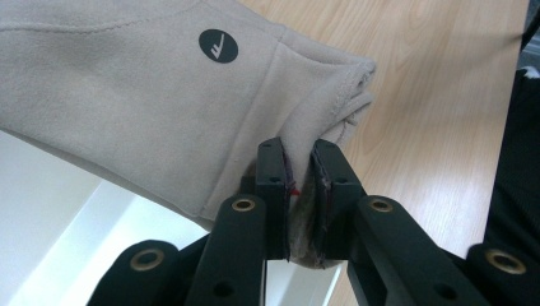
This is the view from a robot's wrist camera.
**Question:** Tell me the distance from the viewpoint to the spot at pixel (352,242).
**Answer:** 3.0 inches

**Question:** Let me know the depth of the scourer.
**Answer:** no scourer in view

